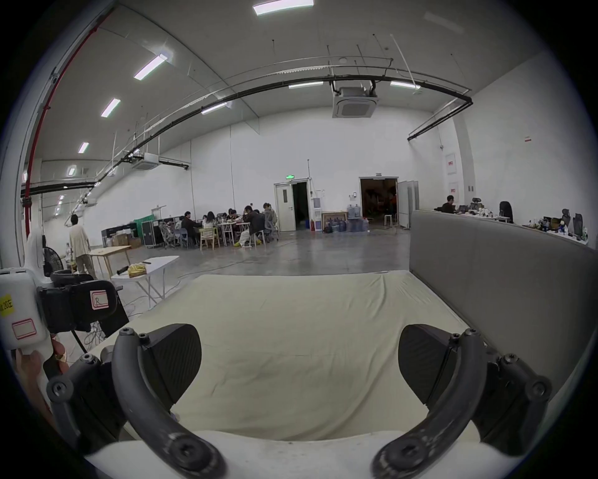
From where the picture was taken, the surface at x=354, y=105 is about 311.1 cm away.
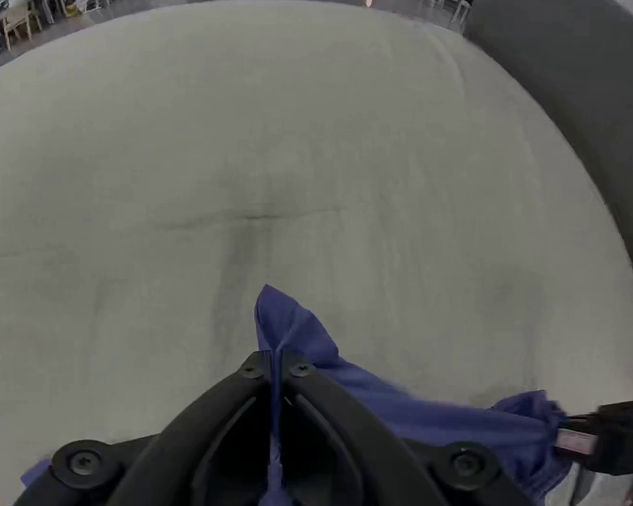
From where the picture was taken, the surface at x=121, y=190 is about 24.6 cm away.
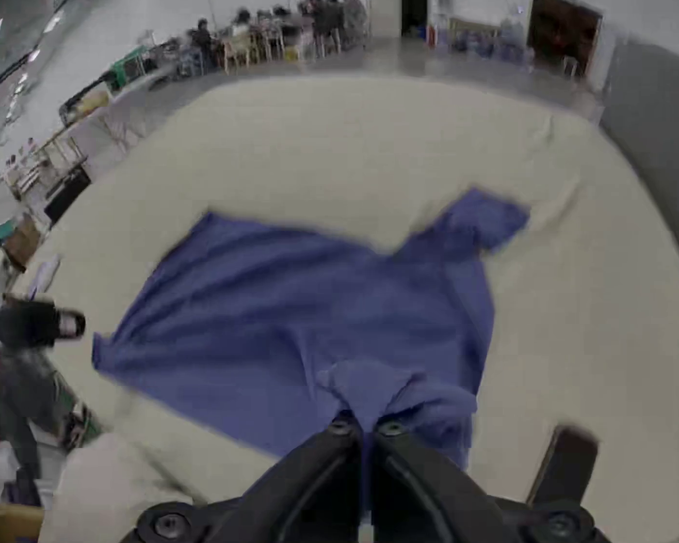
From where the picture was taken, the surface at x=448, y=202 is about 44.6 cm away.
